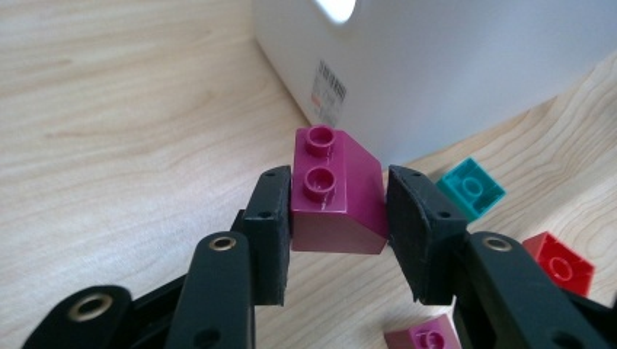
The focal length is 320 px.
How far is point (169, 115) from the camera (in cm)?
20.3
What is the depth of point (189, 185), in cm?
18.2
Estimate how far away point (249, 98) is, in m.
0.223
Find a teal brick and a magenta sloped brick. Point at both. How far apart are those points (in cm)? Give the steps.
Teal brick: pixel (470, 188), depth ≈ 20.0 cm
Magenta sloped brick: pixel (336, 194), depth ≈ 9.5 cm
Offset in the image plane ≈ 9.5 cm
Depth offset = 20.0 - 9.5 = 10.5 cm
Distance = sqrt(offset in the image plane^2 + depth offset^2) = sqrt(9.5^2 + 10.5^2) = 14.2 cm
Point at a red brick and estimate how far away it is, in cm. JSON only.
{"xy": [560, 263], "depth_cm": 18.0}
